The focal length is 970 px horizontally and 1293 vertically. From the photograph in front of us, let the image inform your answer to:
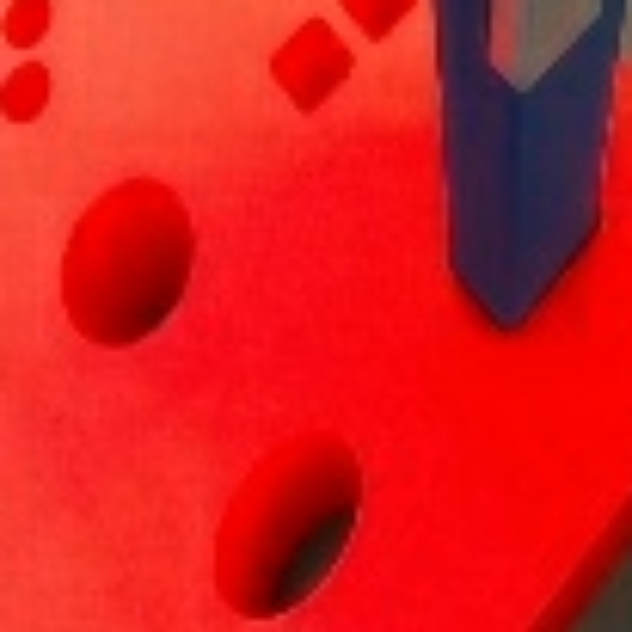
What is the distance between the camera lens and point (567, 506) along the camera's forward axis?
0.211 m

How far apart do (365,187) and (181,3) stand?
74 mm

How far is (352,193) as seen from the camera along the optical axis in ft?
0.806

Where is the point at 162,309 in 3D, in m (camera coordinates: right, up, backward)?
(-0.044, 0.002, -0.290)

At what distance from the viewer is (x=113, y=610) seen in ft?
0.739

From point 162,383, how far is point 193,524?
0.092ft

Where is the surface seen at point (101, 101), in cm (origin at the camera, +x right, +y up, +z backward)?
(-5.9, 4.5, -27.1)

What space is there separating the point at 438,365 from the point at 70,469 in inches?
3.50

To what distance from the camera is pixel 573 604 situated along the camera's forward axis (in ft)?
0.761

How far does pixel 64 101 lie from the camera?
0.898ft

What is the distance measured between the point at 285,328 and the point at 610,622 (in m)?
0.101

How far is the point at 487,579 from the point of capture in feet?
0.689

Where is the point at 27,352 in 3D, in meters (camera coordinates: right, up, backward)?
(-0.072, -0.006, -0.251)

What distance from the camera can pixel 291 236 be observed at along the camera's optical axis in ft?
0.805

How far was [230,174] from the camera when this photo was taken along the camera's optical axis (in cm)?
25.5

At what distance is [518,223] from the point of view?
0.193 metres

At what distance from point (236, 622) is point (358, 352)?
0.173 ft

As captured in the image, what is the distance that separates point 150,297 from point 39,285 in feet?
0.124
